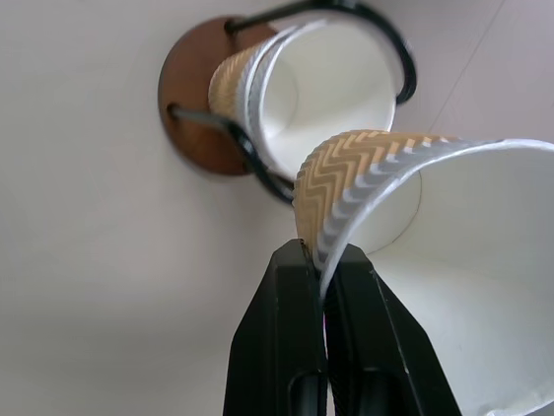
Measured from the camera, pixel [246, 341] is 6.5 centimetres away.
The distance between the lens and pixel [288, 311] is 6.6 centimetres.
The distance of pixel [421, 277] from pixel [370, 164] is about 6.8 centimetres.
